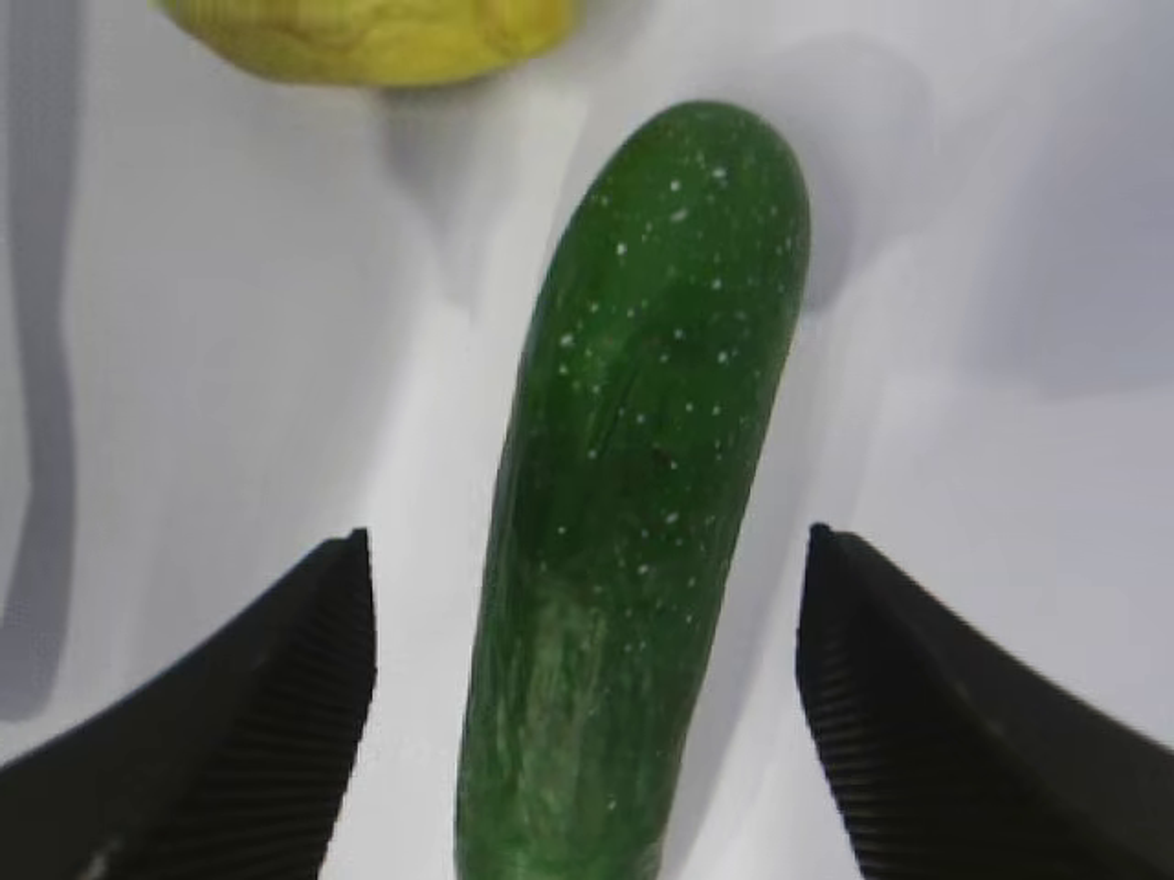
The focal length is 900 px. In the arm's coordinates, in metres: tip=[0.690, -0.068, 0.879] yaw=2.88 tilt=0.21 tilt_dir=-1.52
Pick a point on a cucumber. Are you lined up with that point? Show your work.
Cucumber: pixel (642, 497)
Going straight down, the gripper lands at: (589, 530)
Gap right in the image: about 0.009 m
Gap up in the image: about 0.005 m
Image right, in the arm's axes = (cos(yaw), sin(yaw)) = (cos(2.88), sin(2.88)) = (-0.966, 0.259)
Image up, in the arm's axes = (-sin(yaw), cos(yaw)) = (-0.259, -0.966)
Move = gap right * image right + gap up * image up = 0.009 * (-0.966, 0.259) + 0.005 * (-0.259, -0.966) = (-0.010, -0.002) m
New position = tip + move = (0.690, -0.068) + (-0.010, -0.002) = (0.680, -0.070) m
Length of the move = sqrt((-0.010)^2 + (-0.002)^2) = 0.010 m
Lined up (within 0.02 m)? 0.010 < 0.02, so yes
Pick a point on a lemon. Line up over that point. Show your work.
Lemon: pixel (369, 37)
Going straight down, the gripper lands at: (589, 530)
Gap right in the image: about -0.032 m
Gap up in the image: about 0.074 m
Image right, in the arm's axes = (cos(yaw), sin(yaw)) = (cos(2.88), sin(2.88)) = (-0.966, 0.259)
Image up, in the arm's axes = (-sin(yaw), cos(yaw)) = (-0.259, -0.966)
Move = gap right * image right + gap up * image up = -0.032 * (-0.966, 0.259) + 0.074 * (-0.259, -0.966) = (0.012, -0.080) m
New position = tip + move = (0.690, -0.068) + (0.012, -0.080) = (0.702, -0.148) m
Length of the move = sqrt(0.012^2 + (-0.080)^2) = 0.081 m
Already lined up (within 0.02 m)? 0.081 >= 0.02, so no
